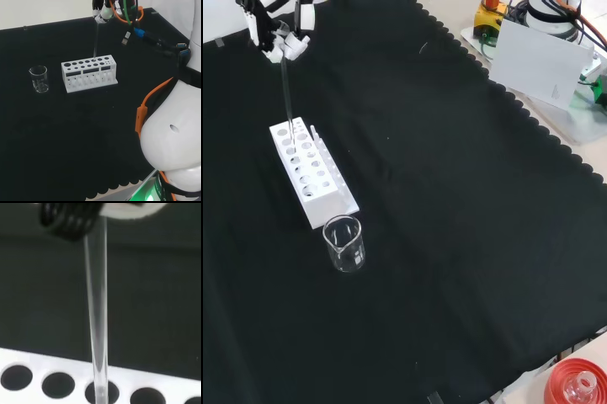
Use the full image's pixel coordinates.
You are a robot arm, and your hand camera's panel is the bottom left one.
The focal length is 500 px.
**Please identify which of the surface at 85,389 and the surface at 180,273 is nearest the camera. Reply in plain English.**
The surface at 85,389 sits closer.

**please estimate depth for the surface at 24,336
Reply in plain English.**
Looks like 0.462 m.

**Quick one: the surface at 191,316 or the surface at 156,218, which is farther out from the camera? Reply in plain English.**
the surface at 156,218

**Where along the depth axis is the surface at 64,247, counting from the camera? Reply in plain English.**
Roughly 0.538 m from the viewpoint.

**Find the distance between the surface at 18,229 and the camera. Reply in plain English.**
About 0.559 m from the camera.

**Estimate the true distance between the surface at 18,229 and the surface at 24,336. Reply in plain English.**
Just about 0.151 m.

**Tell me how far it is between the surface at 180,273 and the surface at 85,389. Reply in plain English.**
I'd say 0.223 m.

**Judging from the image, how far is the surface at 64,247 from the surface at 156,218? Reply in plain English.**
It comes to 0.107 m.

